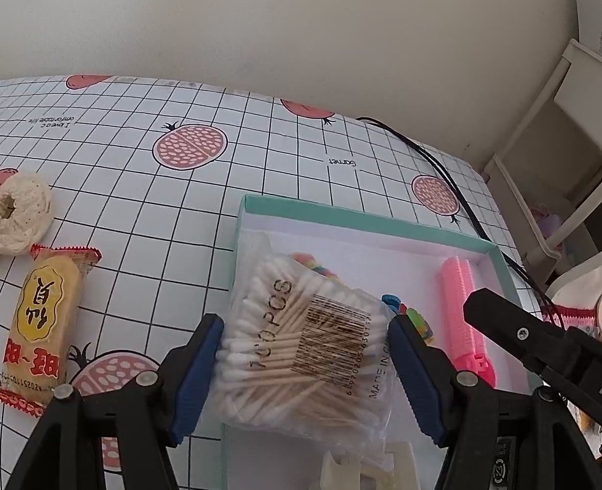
point [405, 449] camera range ... 5 inches
estimated depth of point [486, 230] ... 12 inches
nearest pick (point [454, 480], point [207, 477]) ... point [454, 480]
farther target (point [506, 398], point [306, 14]) ... point [306, 14]
point [430, 183] camera range ... 13 inches
